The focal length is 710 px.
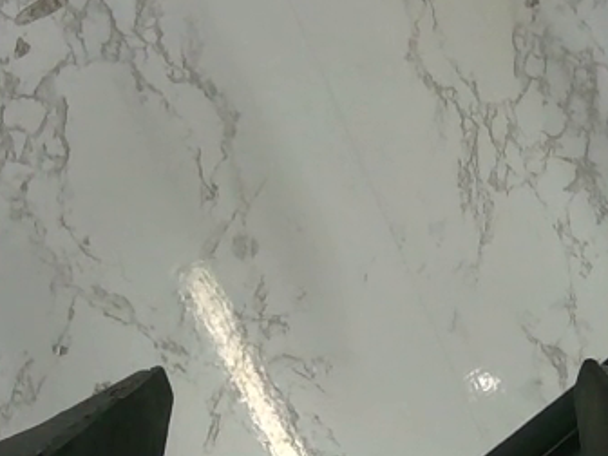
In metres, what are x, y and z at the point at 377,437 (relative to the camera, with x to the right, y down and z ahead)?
(0.039, 0.110, 0.364)

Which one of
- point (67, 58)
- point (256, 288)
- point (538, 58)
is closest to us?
point (67, 58)

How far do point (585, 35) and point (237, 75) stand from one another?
0.797 ft

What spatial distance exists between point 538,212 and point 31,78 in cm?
28.4

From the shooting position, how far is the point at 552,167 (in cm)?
43.4

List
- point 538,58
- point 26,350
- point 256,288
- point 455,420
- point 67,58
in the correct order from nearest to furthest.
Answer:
point 26,350, point 67,58, point 256,288, point 455,420, point 538,58

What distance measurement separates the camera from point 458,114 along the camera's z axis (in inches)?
16.10

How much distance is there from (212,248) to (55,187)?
0.073 meters

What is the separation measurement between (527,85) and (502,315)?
0.142 metres

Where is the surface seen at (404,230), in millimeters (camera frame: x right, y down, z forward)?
(55, 2, 385)

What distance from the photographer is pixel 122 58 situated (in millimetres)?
335

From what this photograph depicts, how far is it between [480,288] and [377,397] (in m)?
0.091

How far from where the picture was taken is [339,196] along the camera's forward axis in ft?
1.218

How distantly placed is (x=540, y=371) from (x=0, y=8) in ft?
1.102

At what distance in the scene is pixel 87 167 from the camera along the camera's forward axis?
1.060ft

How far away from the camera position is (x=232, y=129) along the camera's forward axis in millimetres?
352

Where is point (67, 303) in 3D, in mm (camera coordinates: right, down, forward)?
(-100, 33, 313)

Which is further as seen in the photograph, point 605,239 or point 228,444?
point 605,239

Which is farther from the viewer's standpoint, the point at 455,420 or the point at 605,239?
the point at 605,239

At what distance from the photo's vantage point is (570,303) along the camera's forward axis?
1.407 feet

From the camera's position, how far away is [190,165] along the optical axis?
34.2cm

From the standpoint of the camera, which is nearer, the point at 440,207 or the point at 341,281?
the point at 341,281

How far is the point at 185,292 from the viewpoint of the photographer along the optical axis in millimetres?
334
